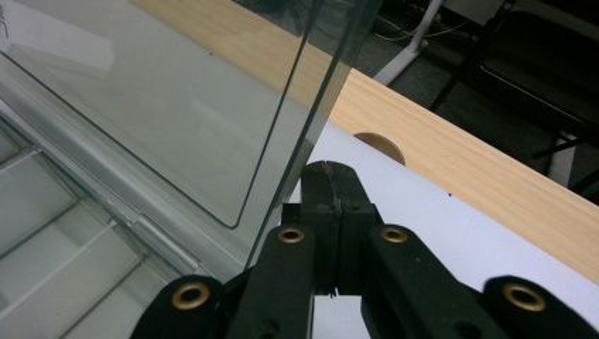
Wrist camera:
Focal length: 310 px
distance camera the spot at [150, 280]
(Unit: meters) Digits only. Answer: 0.141
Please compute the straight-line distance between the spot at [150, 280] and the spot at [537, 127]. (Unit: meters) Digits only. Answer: 1.657
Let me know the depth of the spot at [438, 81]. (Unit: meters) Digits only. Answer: 1.392
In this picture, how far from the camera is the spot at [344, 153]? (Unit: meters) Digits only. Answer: 0.203
